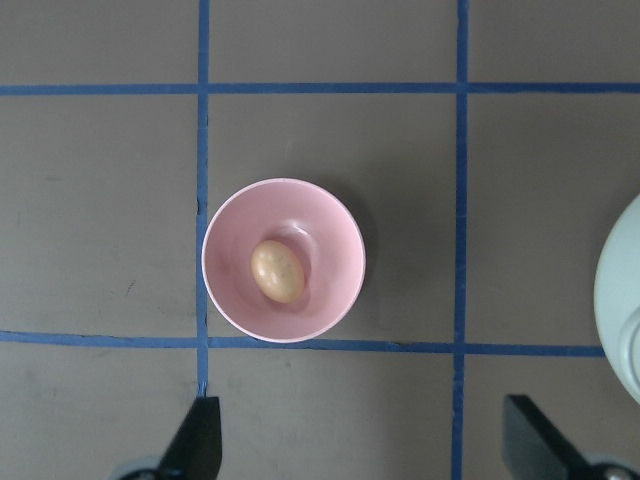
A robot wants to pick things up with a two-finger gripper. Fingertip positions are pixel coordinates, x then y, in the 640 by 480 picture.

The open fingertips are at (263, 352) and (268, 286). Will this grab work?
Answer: Yes

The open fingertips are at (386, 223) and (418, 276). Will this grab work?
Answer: No

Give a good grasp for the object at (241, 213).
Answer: [[251, 178], [286, 255]]

